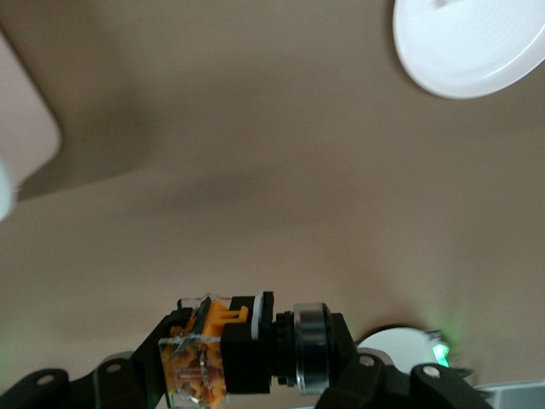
orange switch position in the image = (x=199, y=361)
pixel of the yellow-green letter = not found
